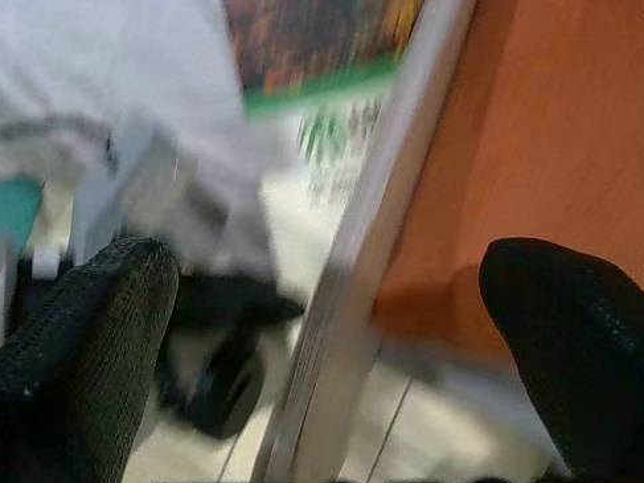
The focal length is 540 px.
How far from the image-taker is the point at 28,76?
1.032ft

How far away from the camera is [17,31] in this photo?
0.315 m

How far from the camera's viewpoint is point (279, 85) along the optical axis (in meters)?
0.234

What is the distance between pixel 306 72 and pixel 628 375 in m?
0.188

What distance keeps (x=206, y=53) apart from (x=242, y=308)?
12.2cm

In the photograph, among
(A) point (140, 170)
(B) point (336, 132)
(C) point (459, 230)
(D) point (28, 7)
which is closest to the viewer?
(C) point (459, 230)

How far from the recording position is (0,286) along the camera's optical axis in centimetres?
19.4

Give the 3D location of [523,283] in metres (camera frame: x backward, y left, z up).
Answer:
(-0.092, -0.033, -0.007)

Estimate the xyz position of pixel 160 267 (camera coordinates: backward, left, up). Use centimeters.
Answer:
(-9.4, 2.9, -0.5)

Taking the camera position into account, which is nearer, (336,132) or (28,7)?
(336,132)

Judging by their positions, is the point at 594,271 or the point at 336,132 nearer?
the point at 594,271

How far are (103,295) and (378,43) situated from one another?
17.0 cm

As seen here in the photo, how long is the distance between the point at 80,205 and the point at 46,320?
14.7 cm

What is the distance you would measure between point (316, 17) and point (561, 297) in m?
0.181

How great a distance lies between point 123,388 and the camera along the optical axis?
7.8cm

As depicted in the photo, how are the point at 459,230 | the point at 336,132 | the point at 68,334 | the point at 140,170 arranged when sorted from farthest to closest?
the point at 336,132 → the point at 140,170 → the point at 459,230 → the point at 68,334

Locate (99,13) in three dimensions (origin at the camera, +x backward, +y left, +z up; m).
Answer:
(-0.284, 0.122, 0.125)

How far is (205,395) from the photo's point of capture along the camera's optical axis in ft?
0.763

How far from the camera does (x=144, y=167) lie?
183 millimetres

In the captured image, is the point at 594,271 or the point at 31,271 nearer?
the point at 594,271

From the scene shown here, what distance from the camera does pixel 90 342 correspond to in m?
0.066

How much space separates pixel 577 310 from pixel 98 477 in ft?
0.225

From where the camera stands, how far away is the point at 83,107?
11.64 inches
